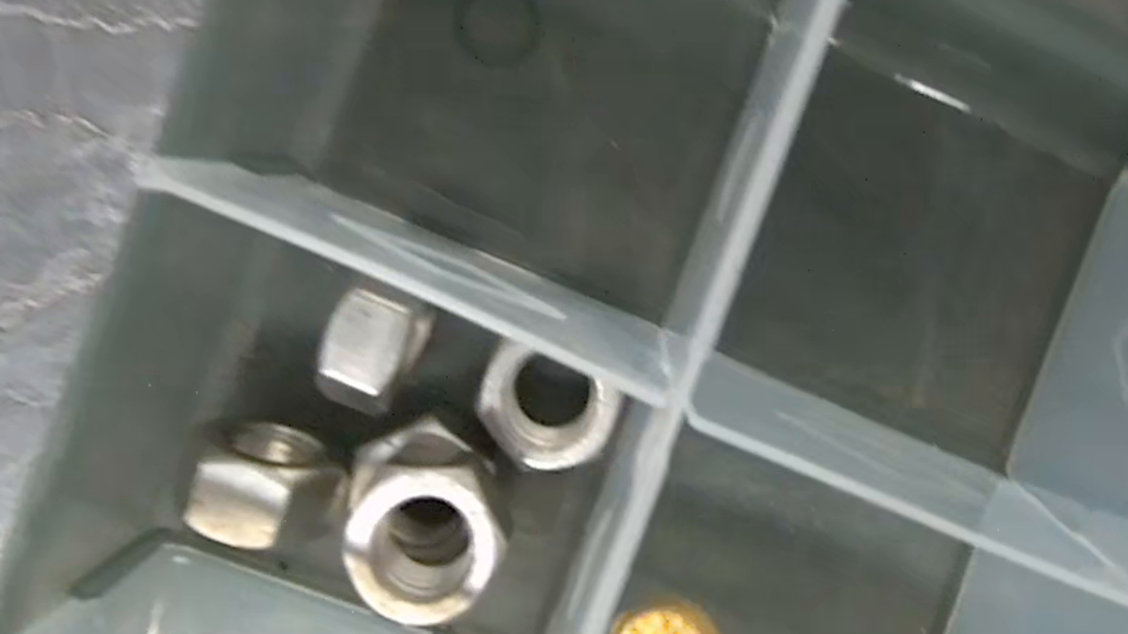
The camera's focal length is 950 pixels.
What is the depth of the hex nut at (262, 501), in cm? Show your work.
Physical span ≈ 2.1 cm
Opposite edges: (250, 550), (281, 425)
Span in the image = √((281 − 250)² + (550 − 425)²) = 129 px
Distance = focal length × physical span / span in the image = 950 × 2.1 / 129 = 15.5 cm
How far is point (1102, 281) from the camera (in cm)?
17.7
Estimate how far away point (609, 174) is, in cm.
17.6
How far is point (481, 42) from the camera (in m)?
0.173
